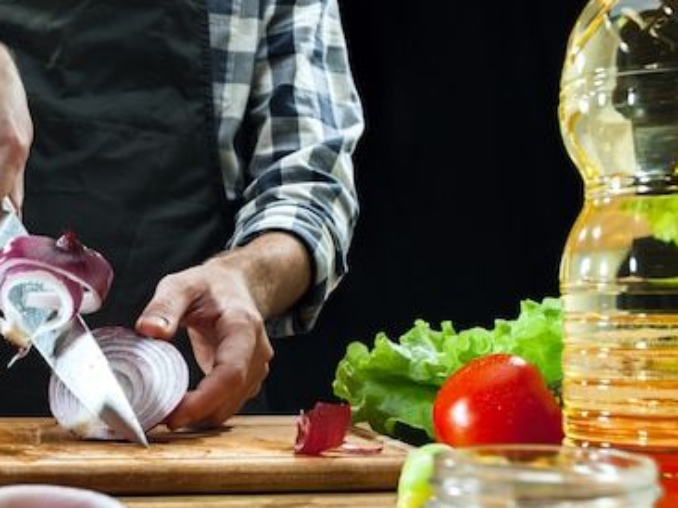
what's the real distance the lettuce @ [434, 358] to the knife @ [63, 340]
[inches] 8.5 inches
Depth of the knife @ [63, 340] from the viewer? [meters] 1.031 meters
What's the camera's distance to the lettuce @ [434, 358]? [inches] 41.7 inches
